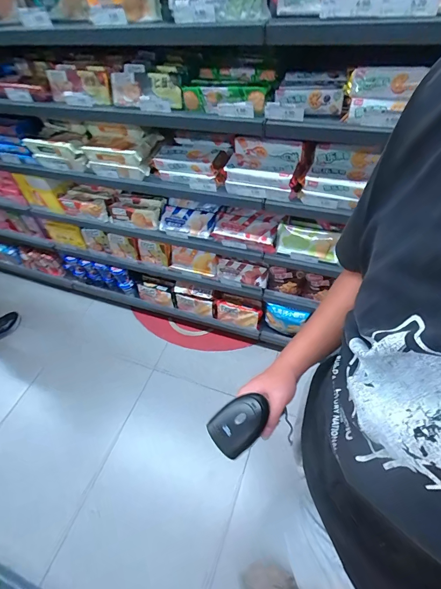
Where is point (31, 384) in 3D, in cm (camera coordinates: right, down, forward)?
(-105.1, 50.2, 175.3)

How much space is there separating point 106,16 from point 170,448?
1542 millimetres

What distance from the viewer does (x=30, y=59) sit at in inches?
42.59

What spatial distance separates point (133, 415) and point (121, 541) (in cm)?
48.0

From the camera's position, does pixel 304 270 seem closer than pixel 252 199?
No

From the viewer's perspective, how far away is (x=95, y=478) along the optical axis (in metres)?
1.33

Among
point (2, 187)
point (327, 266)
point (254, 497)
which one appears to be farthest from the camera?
point (2, 187)

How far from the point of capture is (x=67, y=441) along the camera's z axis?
1.79 m

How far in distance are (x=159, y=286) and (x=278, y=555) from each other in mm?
1257

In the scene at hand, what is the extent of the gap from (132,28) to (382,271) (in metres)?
0.94

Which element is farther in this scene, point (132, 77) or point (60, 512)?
point (60, 512)

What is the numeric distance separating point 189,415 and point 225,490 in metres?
0.35

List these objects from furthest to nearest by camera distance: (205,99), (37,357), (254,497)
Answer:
(37,357), (254,497), (205,99)

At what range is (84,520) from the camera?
1.21m

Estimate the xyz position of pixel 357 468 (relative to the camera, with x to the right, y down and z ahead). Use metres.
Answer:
(0.149, 0.188, 0.341)

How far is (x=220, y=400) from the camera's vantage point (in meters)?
1.54

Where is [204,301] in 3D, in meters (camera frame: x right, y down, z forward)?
(-0.080, 0.034, 1.590)

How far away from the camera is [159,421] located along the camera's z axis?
1.48 metres

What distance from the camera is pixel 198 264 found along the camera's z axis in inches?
56.48

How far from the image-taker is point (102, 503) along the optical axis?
49.31 inches

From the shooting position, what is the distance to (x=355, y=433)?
0.37m

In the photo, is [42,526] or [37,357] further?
[37,357]

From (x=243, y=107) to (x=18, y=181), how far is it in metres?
1.09
